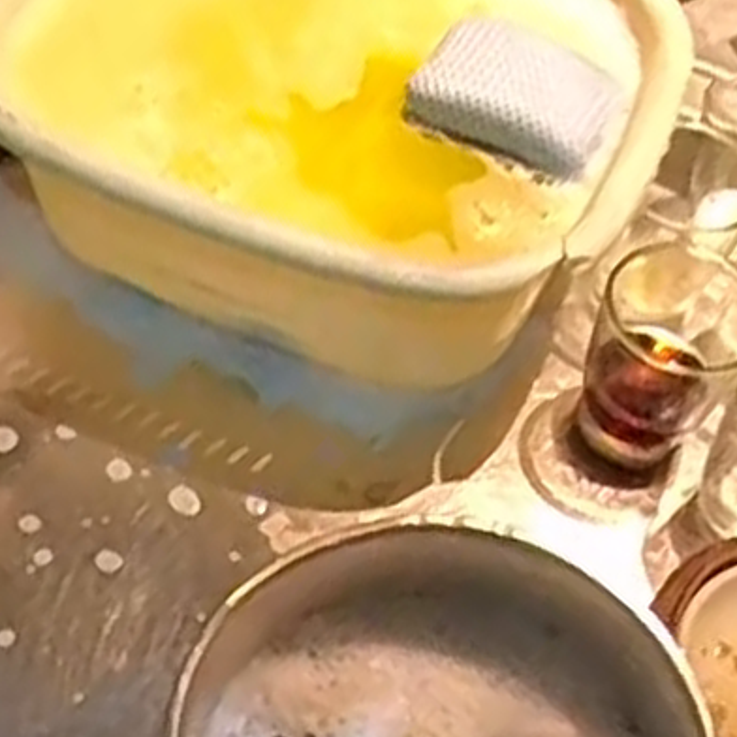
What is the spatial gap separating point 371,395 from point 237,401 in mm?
71

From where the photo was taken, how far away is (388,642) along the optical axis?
51.8 cm

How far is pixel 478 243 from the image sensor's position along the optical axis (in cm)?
60.2

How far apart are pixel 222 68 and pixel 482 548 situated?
0.314 meters

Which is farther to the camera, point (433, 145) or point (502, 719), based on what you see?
point (433, 145)

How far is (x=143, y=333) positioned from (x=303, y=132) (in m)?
0.149

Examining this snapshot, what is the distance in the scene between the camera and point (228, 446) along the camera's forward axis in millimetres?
648

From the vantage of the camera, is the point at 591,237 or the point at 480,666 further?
the point at 591,237

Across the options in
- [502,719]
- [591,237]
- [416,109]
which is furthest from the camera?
[416,109]

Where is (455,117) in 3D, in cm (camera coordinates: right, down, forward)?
(4.3, -12.5, 64.5)

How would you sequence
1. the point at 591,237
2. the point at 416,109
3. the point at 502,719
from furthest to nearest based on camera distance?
the point at 416,109 > the point at 591,237 > the point at 502,719

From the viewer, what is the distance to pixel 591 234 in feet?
1.956

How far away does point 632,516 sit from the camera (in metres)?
0.654

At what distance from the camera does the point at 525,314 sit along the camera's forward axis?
0.680 meters

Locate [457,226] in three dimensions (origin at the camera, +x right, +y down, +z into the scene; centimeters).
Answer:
(4.2, -6.7, 61.1)

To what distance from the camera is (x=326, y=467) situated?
0.638m

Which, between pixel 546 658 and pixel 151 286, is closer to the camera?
pixel 546 658

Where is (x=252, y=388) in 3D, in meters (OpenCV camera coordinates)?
(-0.061, 0.011, 0.668)

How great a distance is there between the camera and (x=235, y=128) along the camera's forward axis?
629mm

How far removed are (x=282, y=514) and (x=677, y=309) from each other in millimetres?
267

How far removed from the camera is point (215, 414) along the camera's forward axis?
2.147 feet

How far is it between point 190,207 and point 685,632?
29.4cm

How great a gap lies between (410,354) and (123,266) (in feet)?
0.542
